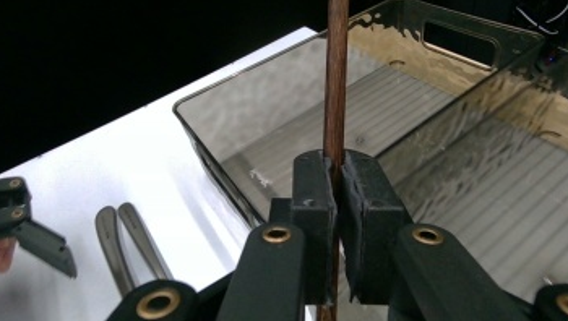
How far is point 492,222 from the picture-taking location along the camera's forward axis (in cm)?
24.3

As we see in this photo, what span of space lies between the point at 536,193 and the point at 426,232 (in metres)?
0.240

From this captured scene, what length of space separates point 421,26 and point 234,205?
26.2cm

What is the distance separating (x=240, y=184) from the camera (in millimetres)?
318

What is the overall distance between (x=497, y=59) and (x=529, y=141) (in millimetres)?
78

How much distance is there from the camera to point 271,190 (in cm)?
30.4

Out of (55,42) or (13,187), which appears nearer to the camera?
(13,187)

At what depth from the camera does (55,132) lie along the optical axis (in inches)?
22.06

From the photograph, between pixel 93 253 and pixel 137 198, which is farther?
pixel 137 198

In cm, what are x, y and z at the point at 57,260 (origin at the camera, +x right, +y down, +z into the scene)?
(-13.2, 5.8, 21.1)

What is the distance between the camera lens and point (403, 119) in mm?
333

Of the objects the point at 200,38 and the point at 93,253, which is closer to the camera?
the point at 93,253

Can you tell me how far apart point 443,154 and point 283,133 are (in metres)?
0.176

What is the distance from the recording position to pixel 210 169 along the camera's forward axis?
289 millimetres

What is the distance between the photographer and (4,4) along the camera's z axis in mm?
467

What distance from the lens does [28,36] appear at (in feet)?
1.617

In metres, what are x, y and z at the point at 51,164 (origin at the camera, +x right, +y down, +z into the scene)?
(-0.253, 0.004, 0.390)

